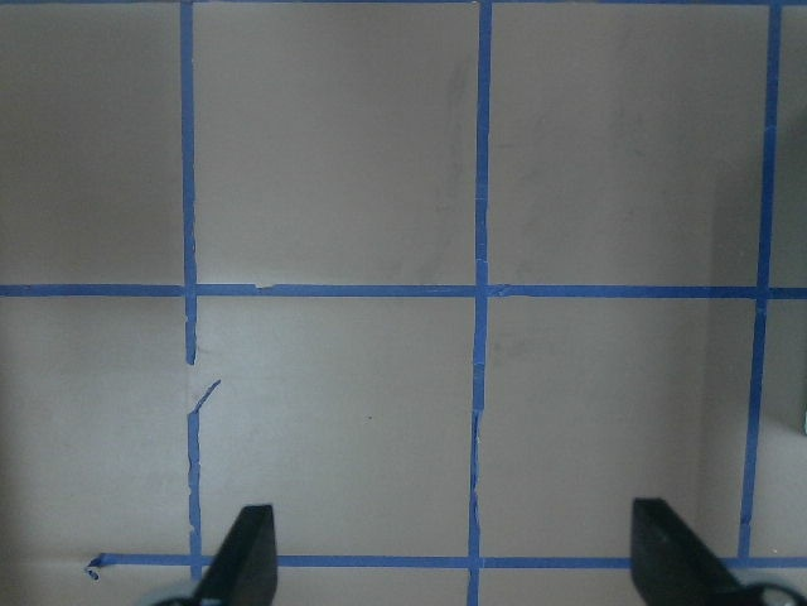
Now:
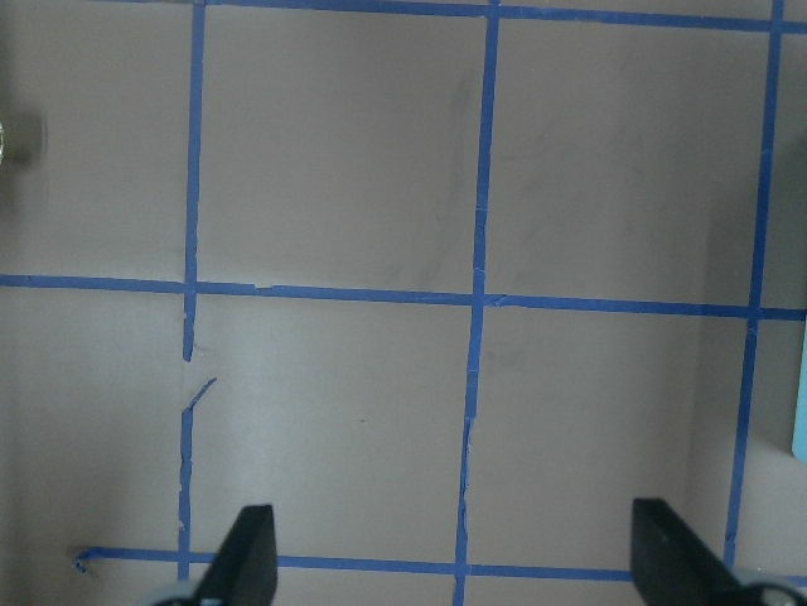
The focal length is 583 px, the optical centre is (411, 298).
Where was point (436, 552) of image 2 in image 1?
[449, 546]
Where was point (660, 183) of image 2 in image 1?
[662, 165]
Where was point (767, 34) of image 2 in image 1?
[766, 7]
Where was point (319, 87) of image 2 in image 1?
[312, 81]
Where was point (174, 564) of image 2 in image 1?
[187, 568]
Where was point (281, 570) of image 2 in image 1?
[288, 569]
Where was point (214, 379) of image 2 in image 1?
[219, 381]
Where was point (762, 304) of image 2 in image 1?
[770, 284]
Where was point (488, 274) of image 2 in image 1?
[491, 265]
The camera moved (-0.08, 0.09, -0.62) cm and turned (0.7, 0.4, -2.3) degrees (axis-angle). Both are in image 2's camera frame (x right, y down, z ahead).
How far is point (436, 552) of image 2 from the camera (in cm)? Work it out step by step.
Same point in image 1: (449, 546)
Lens distortion: small
Without the rotation = (449, 546) rotated by (-0.7, -0.4, 2.3) degrees = (435, 556)
Parallax in y = 556 - 552 = 4 px, too small to triangulate
Depth ≈ 51.9 cm
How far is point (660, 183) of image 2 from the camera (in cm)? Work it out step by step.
Same point in image 1: (662, 165)
Lens distortion: small
Without the rotation = (662, 165) rotated by (-0.7, -0.4, 2.3) degrees = (662, 183)
Parallax in x = 662 - 660 = 2 px, too small to triangulate
Depth ≈ 49.4 cm
